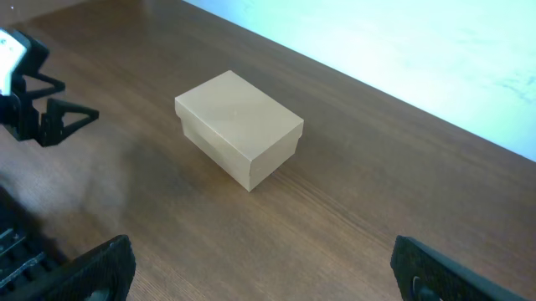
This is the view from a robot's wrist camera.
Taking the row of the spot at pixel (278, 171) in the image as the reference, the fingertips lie below it.
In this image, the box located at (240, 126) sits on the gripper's left.
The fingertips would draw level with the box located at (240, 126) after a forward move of 37cm.
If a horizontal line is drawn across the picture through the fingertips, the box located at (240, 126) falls above it.
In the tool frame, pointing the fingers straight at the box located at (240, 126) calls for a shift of 4cm left and 9cm down.
